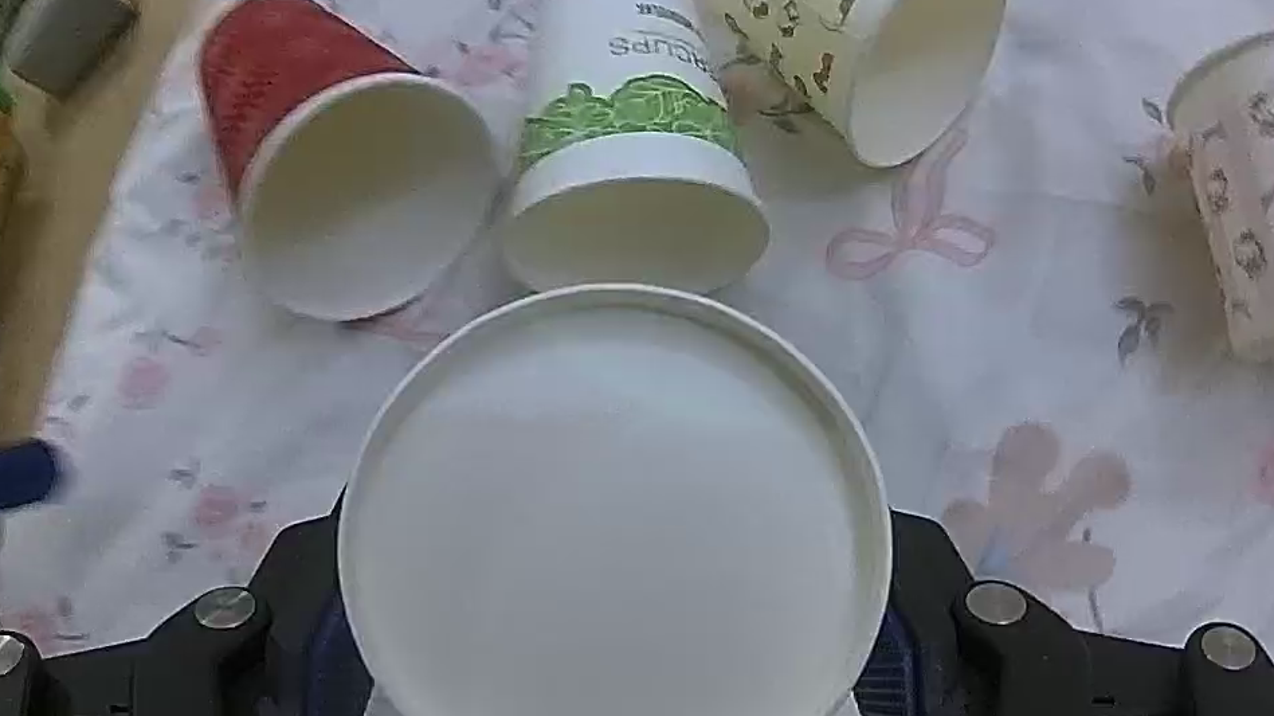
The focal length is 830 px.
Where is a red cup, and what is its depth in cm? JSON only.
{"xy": [343, 177], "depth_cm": 26.0}
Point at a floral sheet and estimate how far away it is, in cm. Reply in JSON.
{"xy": [1114, 486], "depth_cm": 17.9}
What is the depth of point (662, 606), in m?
0.072
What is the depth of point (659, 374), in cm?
8.3
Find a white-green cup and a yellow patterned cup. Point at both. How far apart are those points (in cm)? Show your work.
White-green cup: at (631, 164), depth ≈ 19.3 cm
Yellow patterned cup: at (859, 30), depth ≈ 19.5 cm
Offset in the image plane ≈ 6.6 cm
Depth offset = 19.5 - 19.3 = 0.2 cm
Total distance = √(offset in the image plane² + depth offset²) = √(6.6² + 0.2²) = 6.6 cm
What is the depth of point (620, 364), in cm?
8.3
